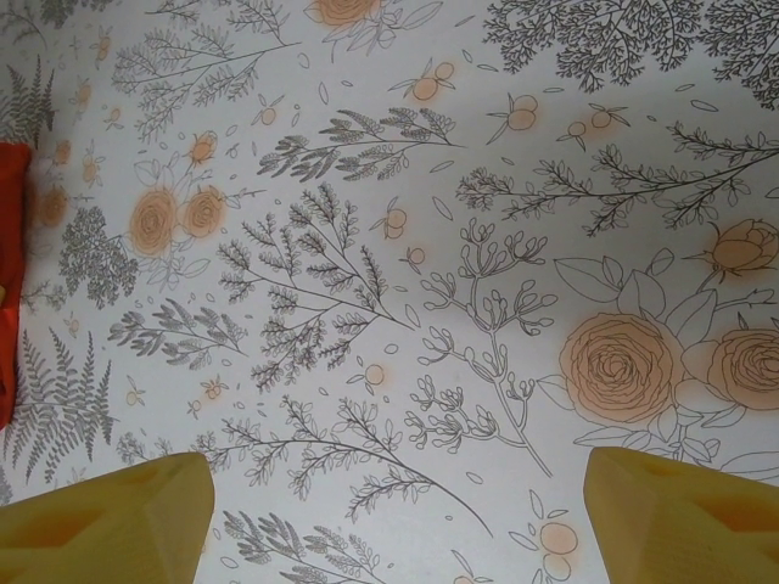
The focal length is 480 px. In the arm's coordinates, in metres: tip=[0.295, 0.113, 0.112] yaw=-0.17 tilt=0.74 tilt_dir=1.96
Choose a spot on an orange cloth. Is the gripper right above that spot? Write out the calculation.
Orange cloth: at (15, 155)
Where the gripper would land: (508, 422)
Gap right in the picture ≈ -0.341 m
Gap up in the picture ≈ 0.177 m
Picture right, in the arm's axes = (cos(yaw), sin(yaw)) = (cos(-0.17), sin(-0.17)) = (0.986, -0.169)
Picture up, in the arm's axes = (-sin(yaw), cos(yaw)) = (0.169, 0.986)
Move = gap right * picture right + gap up * picture up = -0.341 * (0.986, -0.169) + 0.177 * (0.169, 0.986) = (-0.306, 0.232) m
New position = tip + move = (0.295, 0.113) + (-0.306, 0.232) = (-0.011, 0.345) m
Length of the move = sqrt((-0.306)^2 + 0.232^2) = 0.384 m
Lined up (within 0.02 m)? 0.384 >= 0.02, so no
